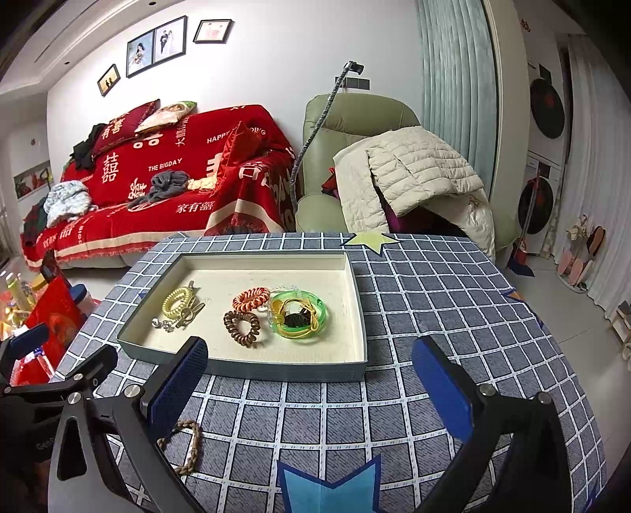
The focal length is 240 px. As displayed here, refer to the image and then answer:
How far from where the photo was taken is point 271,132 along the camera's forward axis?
1.402m

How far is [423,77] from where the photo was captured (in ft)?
4.062

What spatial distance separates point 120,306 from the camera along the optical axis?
1.023ft

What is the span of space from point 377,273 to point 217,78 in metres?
1.924

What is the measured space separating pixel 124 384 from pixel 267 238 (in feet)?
1.230

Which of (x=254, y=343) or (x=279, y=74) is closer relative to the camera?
(x=254, y=343)

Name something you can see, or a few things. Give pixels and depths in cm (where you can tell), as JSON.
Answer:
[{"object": "grey tray", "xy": [244, 367], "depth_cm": 21.1}, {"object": "yellow coil band", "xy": [176, 303]}, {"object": "braided tan band", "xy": [188, 446]}, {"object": "brown coil band", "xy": [241, 328]}, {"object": "orange coil band", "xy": [251, 298]}, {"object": "green bangle", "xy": [298, 315]}]

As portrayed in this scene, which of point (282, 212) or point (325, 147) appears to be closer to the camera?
point (282, 212)

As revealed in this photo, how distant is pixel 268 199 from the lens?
932 mm

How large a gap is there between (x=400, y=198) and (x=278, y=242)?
0.375 meters

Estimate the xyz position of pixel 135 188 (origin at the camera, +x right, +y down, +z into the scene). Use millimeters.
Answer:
(-1292, -602, 1393)

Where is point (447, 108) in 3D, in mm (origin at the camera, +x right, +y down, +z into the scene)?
(850, -986, 1056)

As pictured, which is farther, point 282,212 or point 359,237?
point 282,212

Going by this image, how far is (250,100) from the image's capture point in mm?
1432

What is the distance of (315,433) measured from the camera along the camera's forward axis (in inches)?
6.99

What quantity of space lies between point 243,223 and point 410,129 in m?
0.784

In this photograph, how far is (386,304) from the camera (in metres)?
0.318

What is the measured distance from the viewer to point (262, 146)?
1.302 m
